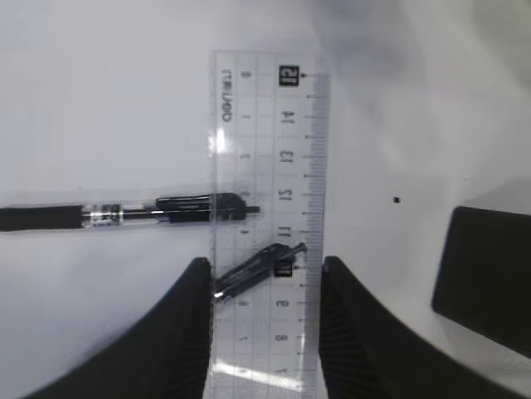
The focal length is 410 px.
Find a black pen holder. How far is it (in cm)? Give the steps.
Location: (484, 275)
Edge pixels: (480, 334), (495, 211)
Span in pixels = √((495 − 480)² + (334 − 211)²) = 124 px
True span ≈ 7.3 cm
Distance = focal length × true span ÷ span in pixels = 410 × 7.3 ÷ 124 = 24.1 cm
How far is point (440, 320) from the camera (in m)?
0.28
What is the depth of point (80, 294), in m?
0.21
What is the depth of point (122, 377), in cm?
6.5
